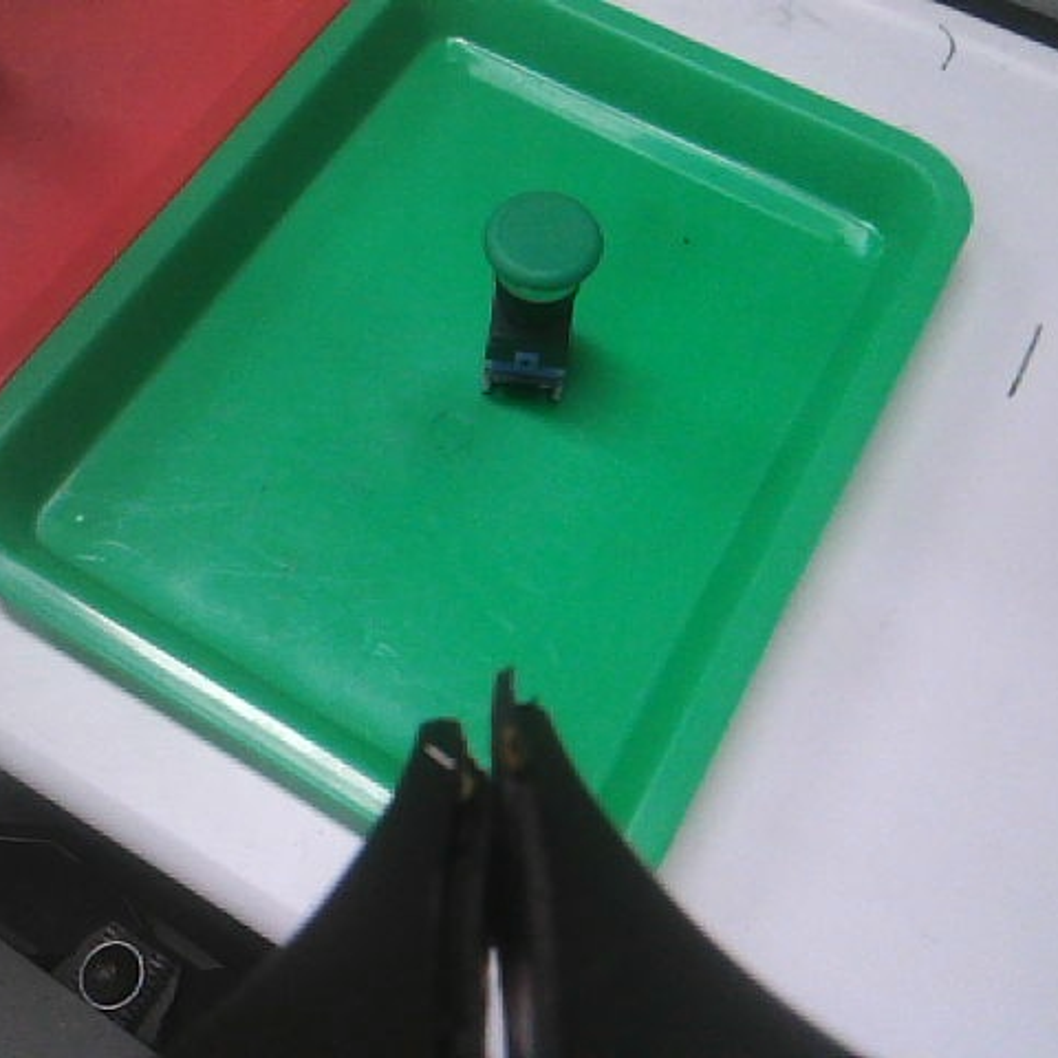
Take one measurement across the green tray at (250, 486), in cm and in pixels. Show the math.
True span ≈ 25.7 cm
Edge pixels: (142, 240), (803, 563)
Apparent span = √((803 - 142)² + (563 - 240)²) = 736 px
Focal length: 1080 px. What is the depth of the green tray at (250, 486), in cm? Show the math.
Distance = focal length · true span / apparent span = 1080 · 25.7 / 736 = 37.7 cm
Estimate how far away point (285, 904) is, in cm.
32.7
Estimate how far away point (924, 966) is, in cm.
32.8
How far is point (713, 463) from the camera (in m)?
0.40
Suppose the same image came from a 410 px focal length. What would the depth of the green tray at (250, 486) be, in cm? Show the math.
Distance = focal length · true span / apparent span = 410 · 25.7 / 736 = 14.3 cm
